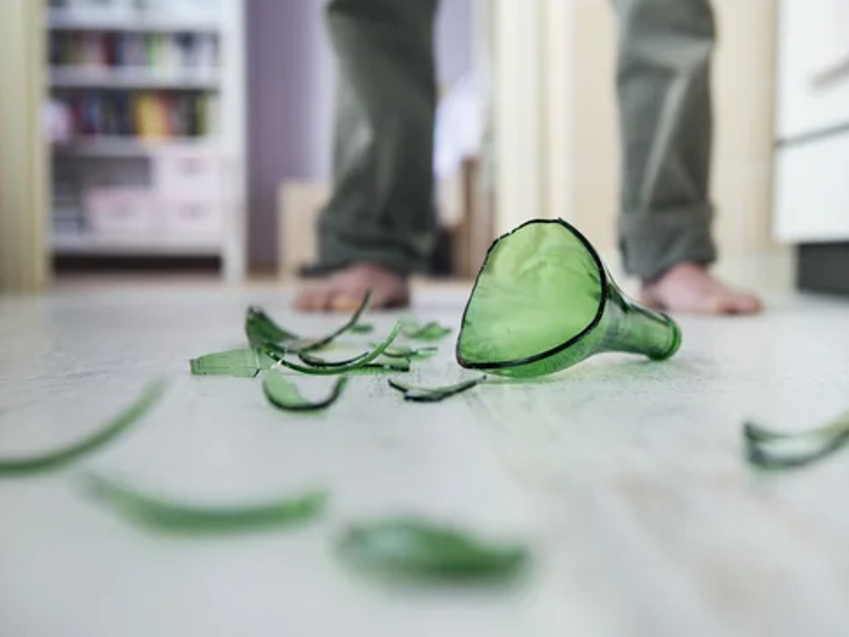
[INFO] the large green glass fragment at (553,307) depth estimate: 0.663 meters.
[INFO] the green glass shard at (204,515) z-depth: 0.500 meters.
[INFO] camera depth of pixel (504,325): 0.661 meters.
[INFO] camera depth of pixel (527,264): 0.663 meters.
